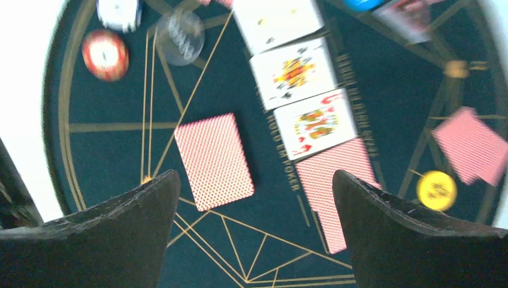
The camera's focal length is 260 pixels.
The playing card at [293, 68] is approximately 6 centimeters in width.
